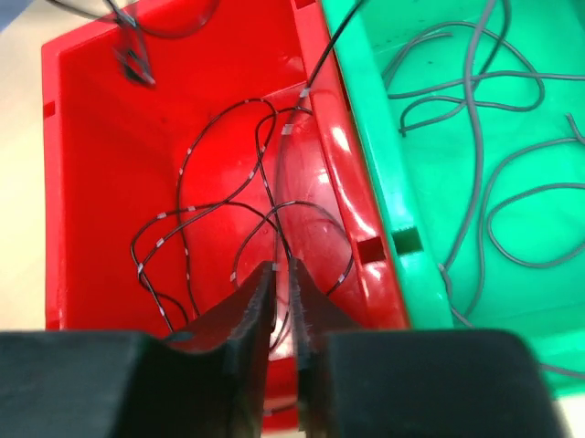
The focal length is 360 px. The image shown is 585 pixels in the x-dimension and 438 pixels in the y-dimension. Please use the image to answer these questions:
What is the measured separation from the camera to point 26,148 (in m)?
0.266

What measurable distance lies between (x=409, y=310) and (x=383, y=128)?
5.1 centimetres

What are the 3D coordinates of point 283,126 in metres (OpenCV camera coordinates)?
(-0.006, -0.052, 0.198)

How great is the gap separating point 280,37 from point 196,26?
0.120 feet

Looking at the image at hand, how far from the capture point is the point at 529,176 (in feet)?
0.516

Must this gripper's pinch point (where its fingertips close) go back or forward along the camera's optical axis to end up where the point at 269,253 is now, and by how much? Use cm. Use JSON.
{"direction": "forward", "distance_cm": 3.8}

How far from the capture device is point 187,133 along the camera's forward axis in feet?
0.697

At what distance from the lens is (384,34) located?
178 mm

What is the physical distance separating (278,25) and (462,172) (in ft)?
0.346

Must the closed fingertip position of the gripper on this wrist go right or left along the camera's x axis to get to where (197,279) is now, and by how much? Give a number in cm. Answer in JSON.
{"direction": "left", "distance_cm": 4.7}

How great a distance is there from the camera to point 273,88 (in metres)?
0.197

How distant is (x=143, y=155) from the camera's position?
194 millimetres

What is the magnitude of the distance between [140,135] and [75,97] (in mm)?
41

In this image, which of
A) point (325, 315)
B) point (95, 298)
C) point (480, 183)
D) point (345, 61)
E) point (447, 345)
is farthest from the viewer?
point (480, 183)

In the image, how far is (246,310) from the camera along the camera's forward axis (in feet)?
0.318

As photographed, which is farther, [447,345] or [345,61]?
[345,61]

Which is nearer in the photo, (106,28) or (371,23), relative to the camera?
(106,28)

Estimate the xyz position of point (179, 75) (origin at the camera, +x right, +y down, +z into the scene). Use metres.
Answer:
(-0.055, -0.070, 0.172)

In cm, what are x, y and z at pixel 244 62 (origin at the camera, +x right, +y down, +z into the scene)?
(-2.4, -7.7, 17.3)

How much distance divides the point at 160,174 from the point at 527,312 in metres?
0.192

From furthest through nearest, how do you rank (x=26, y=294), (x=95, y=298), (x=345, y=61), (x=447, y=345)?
(x=26, y=294)
(x=95, y=298)
(x=345, y=61)
(x=447, y=345)

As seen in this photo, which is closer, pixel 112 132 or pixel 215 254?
pixel 112 132

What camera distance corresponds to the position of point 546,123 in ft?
0.523

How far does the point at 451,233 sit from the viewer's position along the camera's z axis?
0.532ft

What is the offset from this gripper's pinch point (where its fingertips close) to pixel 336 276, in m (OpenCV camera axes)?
(0.026, 0.008, 0.024)

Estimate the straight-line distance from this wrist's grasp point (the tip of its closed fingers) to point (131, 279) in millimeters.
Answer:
69

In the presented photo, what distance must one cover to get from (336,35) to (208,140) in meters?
0.119
